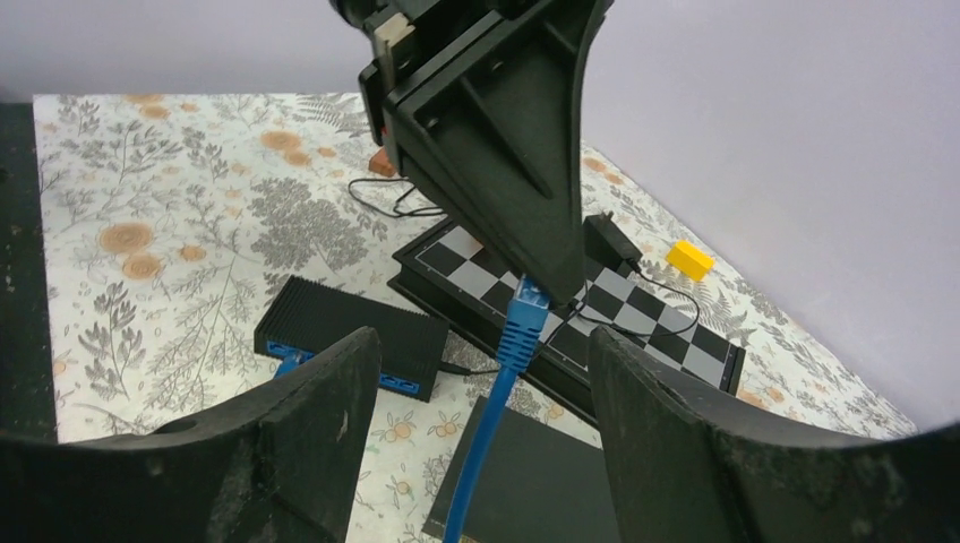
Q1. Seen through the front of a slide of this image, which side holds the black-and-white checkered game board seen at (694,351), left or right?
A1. Right.

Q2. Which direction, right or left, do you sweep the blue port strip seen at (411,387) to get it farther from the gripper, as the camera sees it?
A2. Left.

